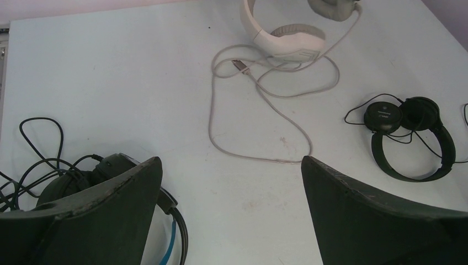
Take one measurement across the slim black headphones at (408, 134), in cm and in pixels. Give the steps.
Real size: about 16.1 cm
Endpoints: (375, 159), (439, 112)
Size in the image = sqrt((439 - 375)^2 + (159 - 112)^2) = 79 px
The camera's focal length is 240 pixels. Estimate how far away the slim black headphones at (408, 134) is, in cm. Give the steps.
Distance from the camera = focal length * real size / size in the image = 240 * 16.1 / 79 = 48.9 cm
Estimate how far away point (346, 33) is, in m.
0.624
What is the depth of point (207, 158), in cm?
44.4
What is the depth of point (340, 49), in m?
0.598
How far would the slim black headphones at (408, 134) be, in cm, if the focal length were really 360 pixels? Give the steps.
Distance from the camera = focal length * real size / size in the image = 360 * 16.1 / 79 = 73.4 cm
